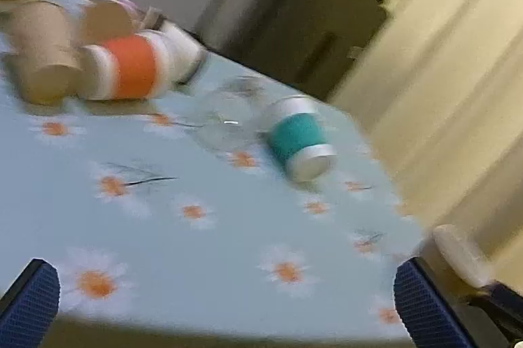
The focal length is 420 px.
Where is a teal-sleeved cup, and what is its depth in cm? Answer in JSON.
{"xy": [293, 135], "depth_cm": 51.0}
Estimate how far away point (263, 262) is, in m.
0.373
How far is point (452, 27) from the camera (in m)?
1.212
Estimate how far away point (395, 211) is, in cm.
62.8
